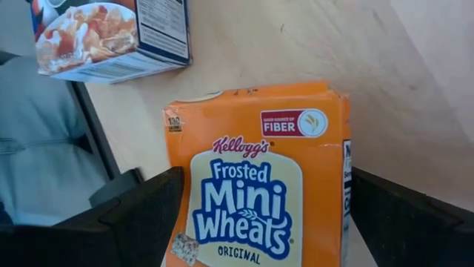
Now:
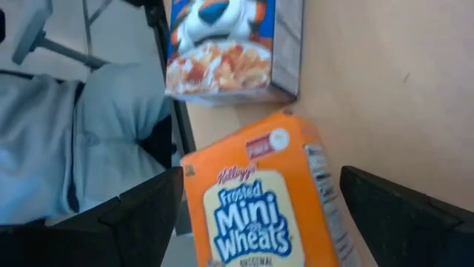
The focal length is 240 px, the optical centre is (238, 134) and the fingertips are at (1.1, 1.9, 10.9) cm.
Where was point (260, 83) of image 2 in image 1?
[128, 46]
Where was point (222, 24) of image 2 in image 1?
out of view
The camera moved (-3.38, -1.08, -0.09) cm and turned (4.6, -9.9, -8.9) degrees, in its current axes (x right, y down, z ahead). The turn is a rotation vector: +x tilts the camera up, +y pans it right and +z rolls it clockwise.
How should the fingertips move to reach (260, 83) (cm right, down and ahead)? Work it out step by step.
Match in image 1: (128, 46)
Lens distortion: small
Corrected for the turn = (128, 46) rotated by (-4.6, 9.9, 8.9) degrees = (189, 60)
Disparity in x = 189 − 260 = -71 px
Pixels from centre = 189 − 238 = -49 px
Depth = (focal length × move right − pixels from centre × move ahead) ÷ disparity = (240 × (-3.38) − (-49) × (-0.09)) ÷ (-71) = (-811.2 − 4.41) ÷ (-71) = -815.61 ÷ (-71) = 11.5 cm
Right of the camera = (x − centre x) × depth ÷ focal length = (260 − 238) × 11.5 ÷ 240 = 1.1 cm
Down from the camera = (y − centre y) × depth ÷ focal length = (83 − 134) × 11.5 ÷ 240 = -2.4 cm
Offset = (right, down, depth) − fingertips = (1.1, -2.4, 11.5) − (1.1, 1.9, 10.9) = (0.0, -4.3, 0.6) cm
Between the fingers? no
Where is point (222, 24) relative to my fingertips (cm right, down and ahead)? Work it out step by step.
Match in image 1: out of view, so can't triangulate
Estimated depth ≈ 12.9 cm
Right of the camera = (x − centre x) × depth ÷ focal length = (222 − 238) × 12.9 ÷ 240 = -0.9 cm
Down from the camera = (y − centre y) × depth ÷ focal length = (24 − 134) × 12.9 ÷ 240 = -5.9 cm
Offset = (right, down, depth) − fingertips = (-0.9, -5.9, 12.9) − (1.1, 1.9, 10.9) = (-2.0, -7.8, 2.0) cm
Between the fingers? no
